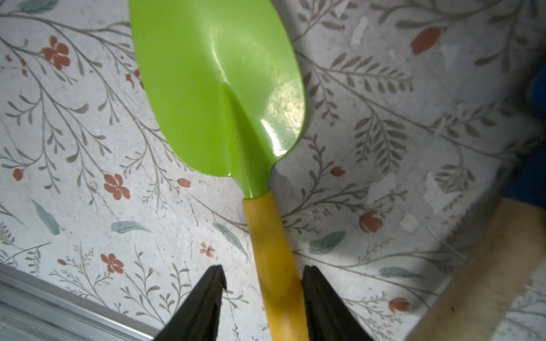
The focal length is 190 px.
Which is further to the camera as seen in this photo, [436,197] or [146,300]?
[146,300]

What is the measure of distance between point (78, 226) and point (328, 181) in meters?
0.179

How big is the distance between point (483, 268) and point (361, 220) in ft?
0.160

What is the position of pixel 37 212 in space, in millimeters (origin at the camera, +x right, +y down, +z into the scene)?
(-170, 32, 144)

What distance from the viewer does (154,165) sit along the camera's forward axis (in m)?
0.116

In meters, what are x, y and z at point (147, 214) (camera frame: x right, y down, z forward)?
(-0.078, 0.029, 0.128)

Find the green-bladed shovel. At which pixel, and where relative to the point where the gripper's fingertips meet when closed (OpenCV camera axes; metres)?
(218, 88), offset (-0.023, -0.086, -0.002)

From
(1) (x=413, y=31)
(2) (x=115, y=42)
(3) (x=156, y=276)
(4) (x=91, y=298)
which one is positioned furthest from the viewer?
(4) (x=91, y=298)

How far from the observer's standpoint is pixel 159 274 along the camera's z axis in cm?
14.2

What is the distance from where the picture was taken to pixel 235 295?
13.6 centimetres

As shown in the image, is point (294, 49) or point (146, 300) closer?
point (294, 49)

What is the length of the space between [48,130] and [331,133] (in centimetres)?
17.1

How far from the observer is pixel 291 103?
89 mm

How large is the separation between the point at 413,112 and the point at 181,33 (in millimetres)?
108

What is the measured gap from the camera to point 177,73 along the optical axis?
89 millimetres

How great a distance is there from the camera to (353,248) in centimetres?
11.1

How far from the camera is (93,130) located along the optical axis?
0.379ft

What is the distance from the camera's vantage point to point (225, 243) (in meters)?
0.124
